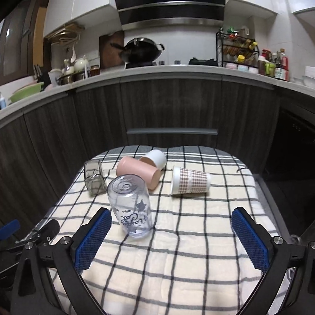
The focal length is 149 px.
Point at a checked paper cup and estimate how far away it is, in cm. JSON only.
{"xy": [189, 181], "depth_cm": 35.0}
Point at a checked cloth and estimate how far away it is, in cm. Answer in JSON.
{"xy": [194, 242], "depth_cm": 26.9}
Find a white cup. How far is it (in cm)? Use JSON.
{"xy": [153, 159], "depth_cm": 41.5}
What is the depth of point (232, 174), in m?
0.44
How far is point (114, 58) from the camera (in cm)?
107.8
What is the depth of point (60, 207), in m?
0.33
